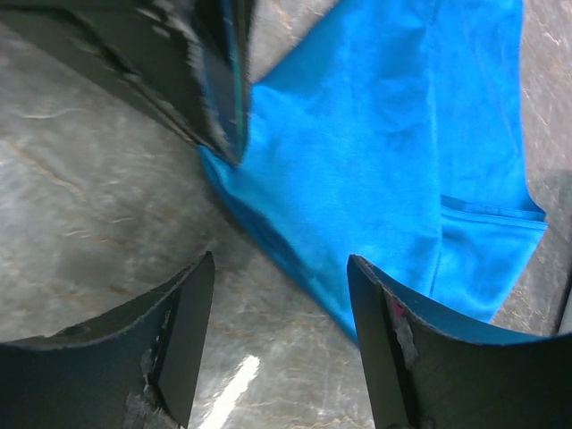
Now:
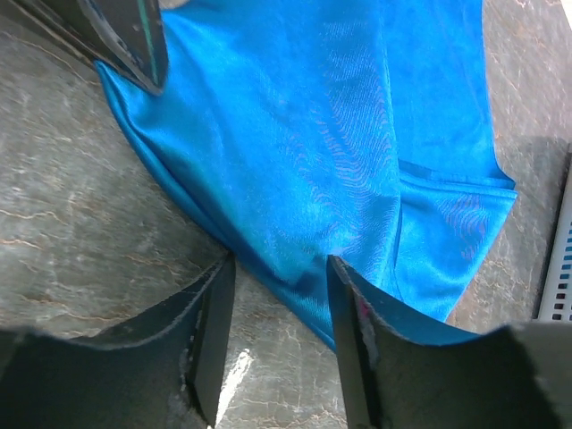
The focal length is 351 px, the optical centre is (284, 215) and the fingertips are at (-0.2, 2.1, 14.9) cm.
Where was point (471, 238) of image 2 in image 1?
[502, 266]
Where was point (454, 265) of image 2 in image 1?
[485, 292]
